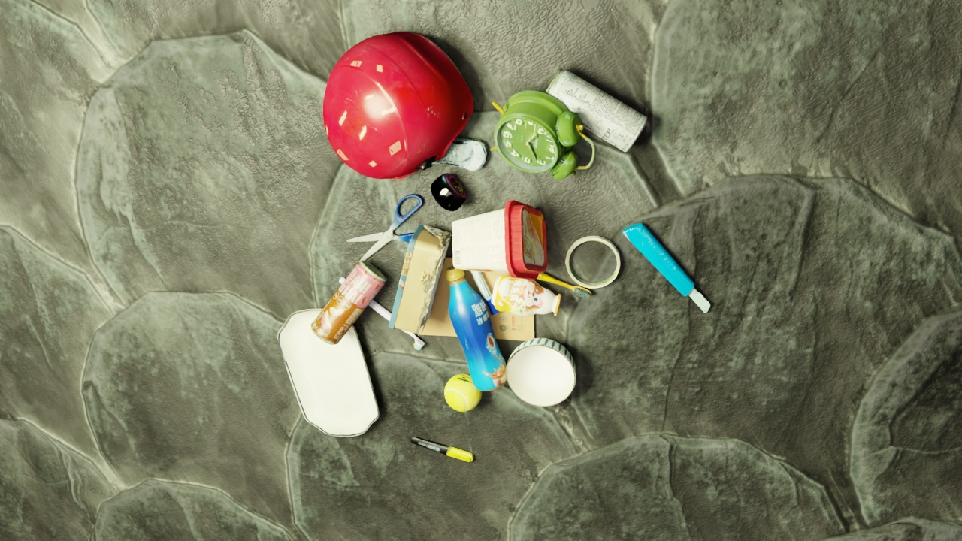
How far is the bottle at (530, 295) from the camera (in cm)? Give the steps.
Endpoints: (492, 290), (559, 304)
True span ≈ 11.2 cm
Span in the image = √((559 - 492)² + (304 - 290)²) = 68 px
Focal length ≈ 690 px
Depth = focal length · true span / span in the image = 690 · 11.2 / 68 = 113.6 cm
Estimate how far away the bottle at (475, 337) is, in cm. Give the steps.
Endpoints: (452, 268), (492, 389)
True span ≈ 21.4 cm
Span in the image = √((492 - 452)² + (389 - 268)²) = 127 px
Depth = focal length · true span / span in the image = 690 · 21.4 / 127 = 116.3 cm
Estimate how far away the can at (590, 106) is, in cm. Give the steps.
Endpoints: (549, 84), (638, 137)
True span ≈ 14.9 cm
Span in the image = √((638 - 549)² + (137 - 84)²) = 104 px
Depth = focal length · true span / span in the image = 690 · 14.9 / 104 = 98.9 cm
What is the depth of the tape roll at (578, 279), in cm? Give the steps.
Endpoints: (564, 262), (621, 262)
True span ≈ 9.1 cm
Span in the image = 621 - 564 = 57 px
Depth = focal length · true span / span in the image = 690 · 9.1 / 57 = 110.2 cm
